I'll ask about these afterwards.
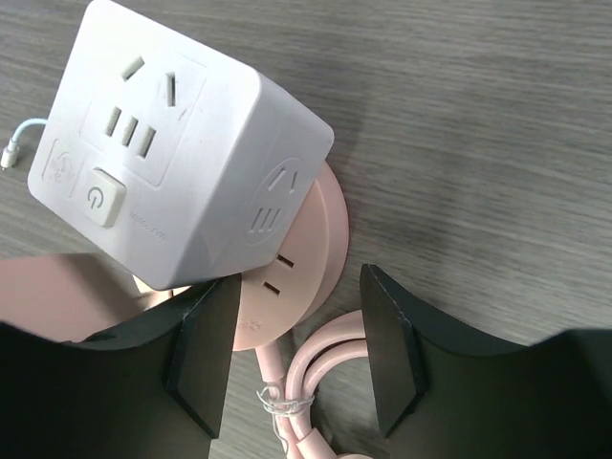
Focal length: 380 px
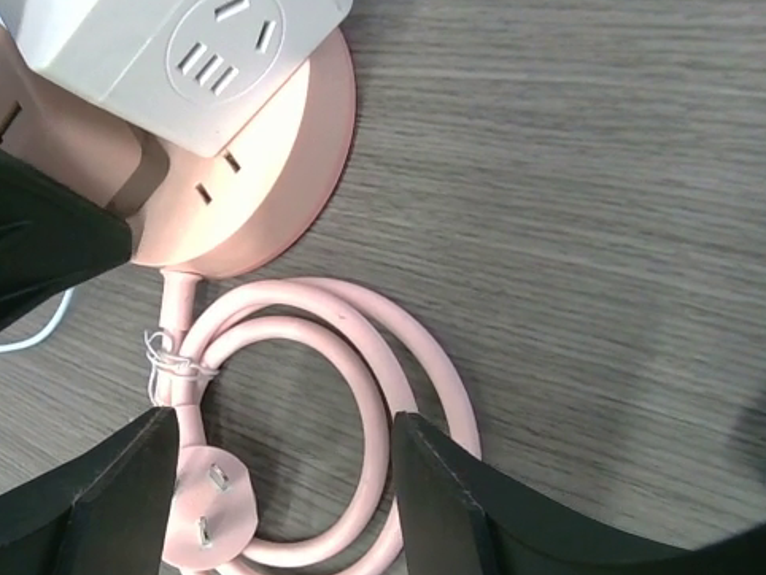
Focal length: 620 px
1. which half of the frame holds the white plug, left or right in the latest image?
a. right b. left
b.
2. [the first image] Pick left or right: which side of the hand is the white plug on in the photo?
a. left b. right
a.
